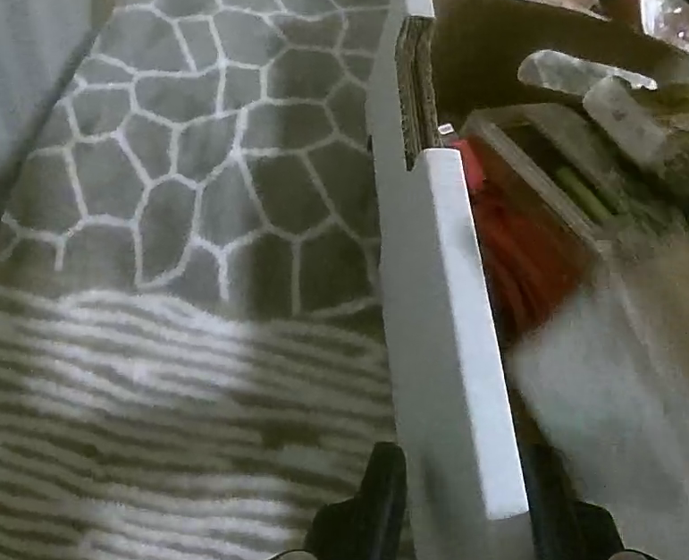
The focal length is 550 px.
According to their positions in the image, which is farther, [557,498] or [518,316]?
[518,316]

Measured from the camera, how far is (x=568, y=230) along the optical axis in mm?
143

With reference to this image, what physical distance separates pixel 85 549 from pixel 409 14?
173 mm

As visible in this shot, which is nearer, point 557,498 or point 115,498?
point 557,498

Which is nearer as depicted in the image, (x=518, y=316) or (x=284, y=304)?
(x=518, y=316)

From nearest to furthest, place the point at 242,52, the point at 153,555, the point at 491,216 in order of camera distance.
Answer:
1. the point at 153,555
2. the point at 491,216
3. the point at 242,52

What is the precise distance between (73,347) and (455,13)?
0.524 feet

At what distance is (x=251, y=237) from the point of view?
0.173 metres

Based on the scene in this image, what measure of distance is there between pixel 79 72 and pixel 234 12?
0.238 ft

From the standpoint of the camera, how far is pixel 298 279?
0.169 meters

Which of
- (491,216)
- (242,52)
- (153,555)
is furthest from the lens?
(242,52)

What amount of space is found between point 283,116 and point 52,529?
6.18 inches

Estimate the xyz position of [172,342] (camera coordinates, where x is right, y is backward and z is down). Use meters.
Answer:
(-0.051, -0.153, 0.017)

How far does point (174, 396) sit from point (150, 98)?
0.375 feet

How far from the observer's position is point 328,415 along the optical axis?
0.150m

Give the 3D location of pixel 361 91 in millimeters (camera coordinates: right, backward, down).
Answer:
(5, -210, -75)

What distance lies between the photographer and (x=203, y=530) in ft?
0.427

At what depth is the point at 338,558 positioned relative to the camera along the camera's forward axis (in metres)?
0.079

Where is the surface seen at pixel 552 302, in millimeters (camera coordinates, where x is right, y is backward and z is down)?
(56, -138, 6)

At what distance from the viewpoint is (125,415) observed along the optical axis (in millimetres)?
142

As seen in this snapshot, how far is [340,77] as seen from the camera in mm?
212

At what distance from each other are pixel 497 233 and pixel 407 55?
0.059m

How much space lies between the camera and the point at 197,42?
0.210m
